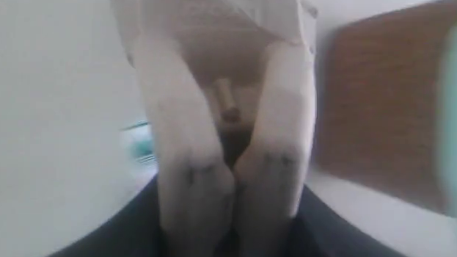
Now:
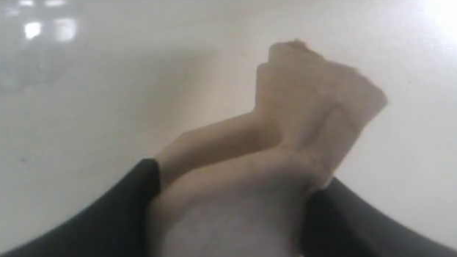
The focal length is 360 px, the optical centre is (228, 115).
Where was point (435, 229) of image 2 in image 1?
out of view
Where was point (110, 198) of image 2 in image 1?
on the gripper
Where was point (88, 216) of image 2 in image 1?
on the gripper
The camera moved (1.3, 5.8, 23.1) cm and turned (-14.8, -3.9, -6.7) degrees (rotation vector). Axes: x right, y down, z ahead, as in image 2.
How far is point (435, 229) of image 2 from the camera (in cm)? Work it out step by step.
In image 1: out of view, so can't triangulate
Estimated depth: about 26.0 cm
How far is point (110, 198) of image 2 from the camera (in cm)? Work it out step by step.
In image 1: it moves with the camera, so can't triangulate
Estimated depth: about 9.6 cm
